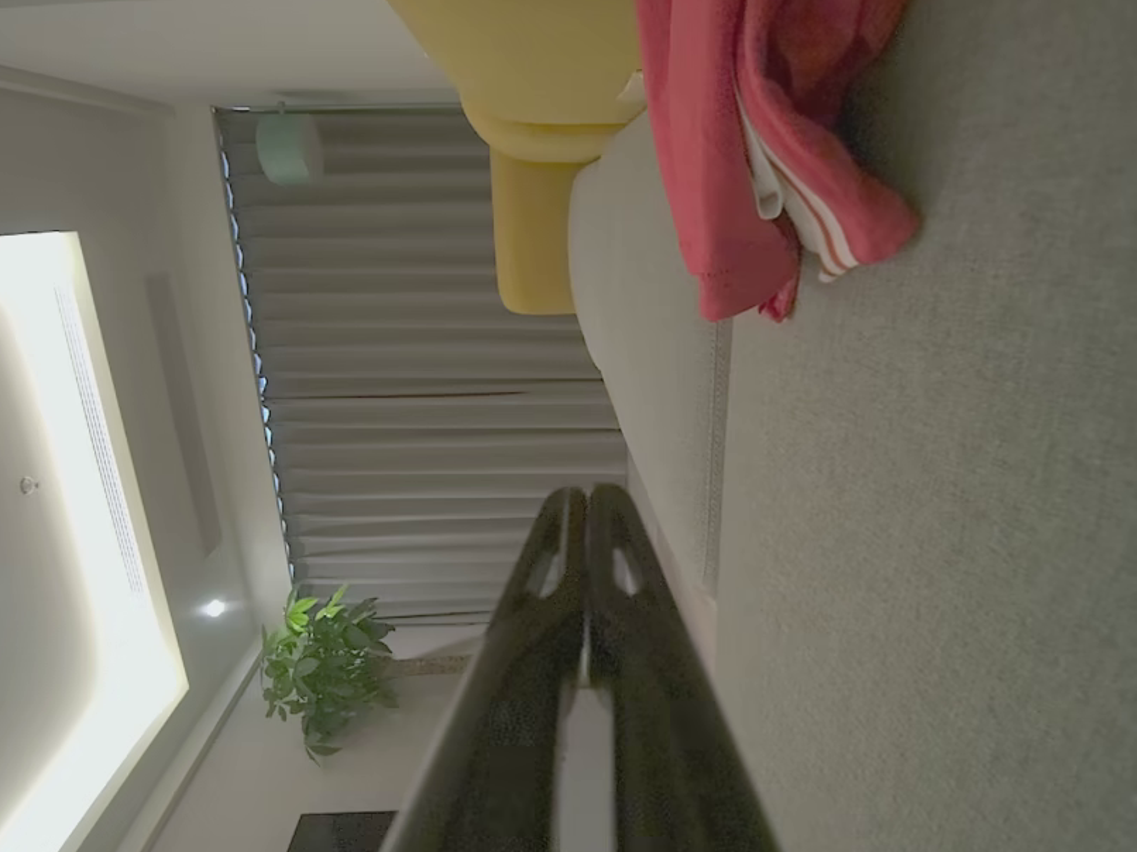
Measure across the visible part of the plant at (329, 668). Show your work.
True size ≈ 66.1 cm
Opposite edges: (287, 613), (363, 711)
Apparent size = √((363 − 287)² + (711 − 613)²) = 124 px
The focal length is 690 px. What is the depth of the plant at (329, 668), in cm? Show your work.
Depth = focal length × true size / apparent size = 690 × 66.1 / 124 = 367.8 cm
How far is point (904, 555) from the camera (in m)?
0.211
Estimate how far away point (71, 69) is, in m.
2.366
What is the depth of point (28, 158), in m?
2.513
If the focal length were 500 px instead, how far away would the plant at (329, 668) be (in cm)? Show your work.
Depth = focal length × true size / apparent size = 500 × 66.1 / 124 = 266.5 cm
